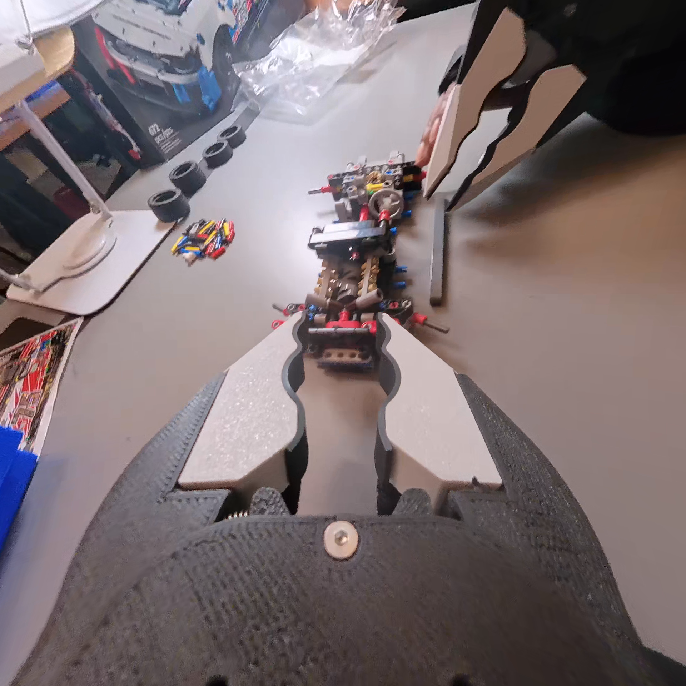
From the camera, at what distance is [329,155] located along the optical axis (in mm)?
350

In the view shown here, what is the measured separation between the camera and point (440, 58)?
15.84 inches

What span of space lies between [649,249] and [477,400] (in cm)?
20.0

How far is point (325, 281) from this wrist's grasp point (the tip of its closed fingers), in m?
0.052

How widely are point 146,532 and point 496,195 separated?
0.299 metres

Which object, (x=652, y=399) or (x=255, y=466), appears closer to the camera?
(x=255, y=466)

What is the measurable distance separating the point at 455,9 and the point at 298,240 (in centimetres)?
54.1

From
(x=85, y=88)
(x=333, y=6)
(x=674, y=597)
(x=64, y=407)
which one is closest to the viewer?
(x=674, y=597)

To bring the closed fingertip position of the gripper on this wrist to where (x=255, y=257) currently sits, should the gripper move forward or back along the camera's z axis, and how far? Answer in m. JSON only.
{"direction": "forward", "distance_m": 0.136}

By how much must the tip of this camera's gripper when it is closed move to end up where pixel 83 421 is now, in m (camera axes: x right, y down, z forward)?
(-0.215, 0.080, 0.086)

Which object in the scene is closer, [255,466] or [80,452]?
[255,466]

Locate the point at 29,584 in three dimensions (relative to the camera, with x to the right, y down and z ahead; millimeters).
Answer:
(-198, 152, 182)

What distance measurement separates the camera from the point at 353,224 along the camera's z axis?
0.194 meters

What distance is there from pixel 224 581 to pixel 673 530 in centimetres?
17.8

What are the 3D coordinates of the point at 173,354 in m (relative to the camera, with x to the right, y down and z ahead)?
(-0.148, 0.010, 0.251)

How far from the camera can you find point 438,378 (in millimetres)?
92

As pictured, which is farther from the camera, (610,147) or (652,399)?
(610,147)

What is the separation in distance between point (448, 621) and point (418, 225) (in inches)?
10.12

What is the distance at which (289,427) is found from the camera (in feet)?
0.248

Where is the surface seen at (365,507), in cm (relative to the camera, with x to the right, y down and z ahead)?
(1.2, 8.8, 15.4)

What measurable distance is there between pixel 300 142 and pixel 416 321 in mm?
343

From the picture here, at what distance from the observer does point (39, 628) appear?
16.7cm

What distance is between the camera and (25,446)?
241 mm

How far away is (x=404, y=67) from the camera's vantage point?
1.371 ft

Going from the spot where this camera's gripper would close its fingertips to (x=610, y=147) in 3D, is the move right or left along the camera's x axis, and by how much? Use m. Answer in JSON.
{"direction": "right", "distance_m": 0.218}

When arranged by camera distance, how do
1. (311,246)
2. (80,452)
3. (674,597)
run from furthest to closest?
(80,452) → (311,246) → (674,597)

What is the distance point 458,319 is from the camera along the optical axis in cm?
19.5
